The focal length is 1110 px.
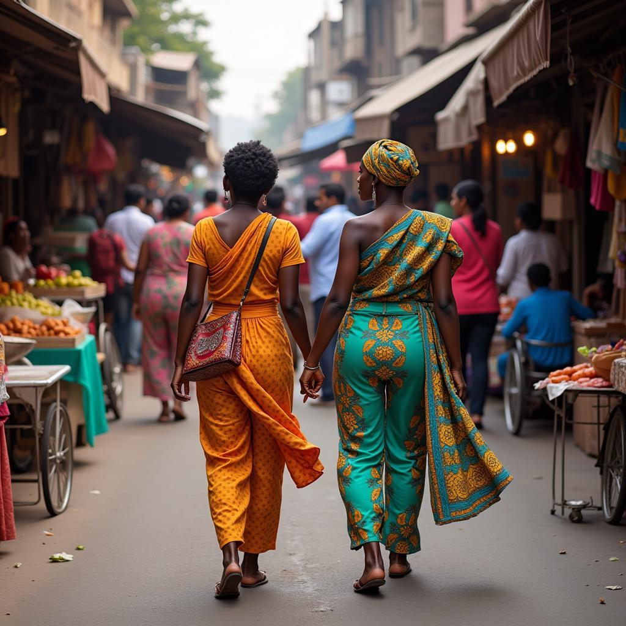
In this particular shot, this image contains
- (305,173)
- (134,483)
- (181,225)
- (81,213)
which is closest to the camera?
(134,483)

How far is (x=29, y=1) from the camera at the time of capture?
51.9 feet

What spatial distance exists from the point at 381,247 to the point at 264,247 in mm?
550

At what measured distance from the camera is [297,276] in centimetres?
530

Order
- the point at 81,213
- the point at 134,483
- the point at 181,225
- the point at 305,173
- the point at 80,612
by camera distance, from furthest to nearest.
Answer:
the point at 305,173 > the point at 81,213 > the point at 181,225 > the point at 134,483 > the point at 80,612

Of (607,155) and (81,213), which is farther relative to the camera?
(81,213)

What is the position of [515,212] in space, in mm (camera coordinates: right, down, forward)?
(2782, -1385, 15242)

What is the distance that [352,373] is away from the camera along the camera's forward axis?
5.22 metres

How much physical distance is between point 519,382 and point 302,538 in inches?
142

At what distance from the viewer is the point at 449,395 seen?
206 inches

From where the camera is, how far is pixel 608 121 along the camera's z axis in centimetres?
818

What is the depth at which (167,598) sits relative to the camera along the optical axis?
16.7ft

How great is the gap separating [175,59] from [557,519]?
43.6 meters

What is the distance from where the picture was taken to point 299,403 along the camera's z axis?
38.4ft

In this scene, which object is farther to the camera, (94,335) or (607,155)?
(94,335)

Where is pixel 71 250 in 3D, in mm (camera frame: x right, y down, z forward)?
(-3058, -795, 14039)

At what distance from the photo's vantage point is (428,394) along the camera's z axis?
5.18 m

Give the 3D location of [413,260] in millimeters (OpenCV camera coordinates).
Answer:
(469, -244, 5164)

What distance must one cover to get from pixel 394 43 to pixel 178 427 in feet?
106

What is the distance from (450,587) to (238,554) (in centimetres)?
106

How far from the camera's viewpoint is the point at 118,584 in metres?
5.33

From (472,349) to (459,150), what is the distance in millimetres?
8167
